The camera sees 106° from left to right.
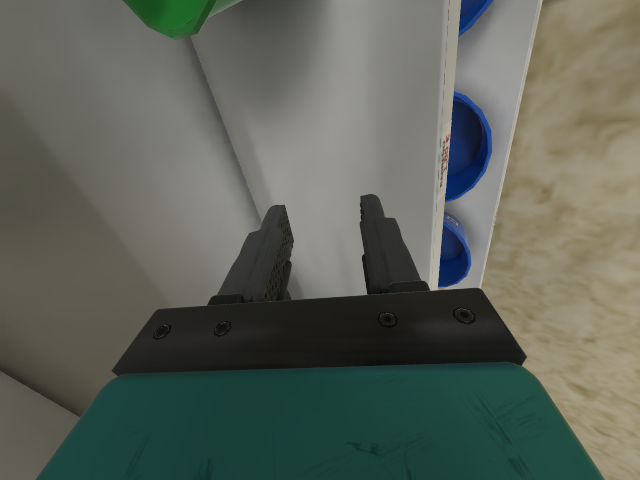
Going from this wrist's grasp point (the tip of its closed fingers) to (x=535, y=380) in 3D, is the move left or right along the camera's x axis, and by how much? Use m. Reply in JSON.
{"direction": "right", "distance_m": 0.037}

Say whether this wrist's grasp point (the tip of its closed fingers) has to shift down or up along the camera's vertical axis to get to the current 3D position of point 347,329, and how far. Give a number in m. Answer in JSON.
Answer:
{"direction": "down", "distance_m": 0.035}

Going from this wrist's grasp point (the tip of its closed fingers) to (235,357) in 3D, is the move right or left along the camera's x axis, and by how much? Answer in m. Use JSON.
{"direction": "left", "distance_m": 0.023}

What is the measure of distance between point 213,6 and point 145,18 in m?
0.109

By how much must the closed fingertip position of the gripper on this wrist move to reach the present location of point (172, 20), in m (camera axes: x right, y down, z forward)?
(-0.135, -0.183, 0.063)

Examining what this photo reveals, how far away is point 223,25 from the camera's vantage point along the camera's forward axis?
11.63 inches

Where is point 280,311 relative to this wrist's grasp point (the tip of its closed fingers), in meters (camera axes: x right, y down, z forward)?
(-0.014, 0.033, -0.086)

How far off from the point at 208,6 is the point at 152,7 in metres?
0.114

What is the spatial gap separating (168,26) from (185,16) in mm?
22

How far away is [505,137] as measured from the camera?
0.523m

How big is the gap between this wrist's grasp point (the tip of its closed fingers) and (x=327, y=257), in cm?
26.9

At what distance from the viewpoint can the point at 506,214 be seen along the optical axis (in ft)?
2.442

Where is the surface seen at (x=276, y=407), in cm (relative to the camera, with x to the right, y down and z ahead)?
(-0.8, 3.2, 4.7)

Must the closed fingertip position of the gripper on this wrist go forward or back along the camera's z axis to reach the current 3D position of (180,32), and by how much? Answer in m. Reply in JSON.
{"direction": "forward", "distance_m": 0.043}

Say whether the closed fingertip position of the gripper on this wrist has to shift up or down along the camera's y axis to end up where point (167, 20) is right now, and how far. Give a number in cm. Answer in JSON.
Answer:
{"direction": "up", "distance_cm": 18.3}

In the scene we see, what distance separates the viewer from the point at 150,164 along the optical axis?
1.184 ft

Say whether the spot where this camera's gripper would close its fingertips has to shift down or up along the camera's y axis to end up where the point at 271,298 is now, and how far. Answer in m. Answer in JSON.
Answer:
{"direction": "down", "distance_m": 0.039}

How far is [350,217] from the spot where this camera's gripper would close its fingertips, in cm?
18.1

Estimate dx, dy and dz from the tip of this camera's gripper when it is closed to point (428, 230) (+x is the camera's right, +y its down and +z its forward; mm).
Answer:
(114, 3, 108)

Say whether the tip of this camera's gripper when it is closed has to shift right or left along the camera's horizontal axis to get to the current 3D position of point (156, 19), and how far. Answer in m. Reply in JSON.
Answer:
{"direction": "left", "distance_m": 0.150}
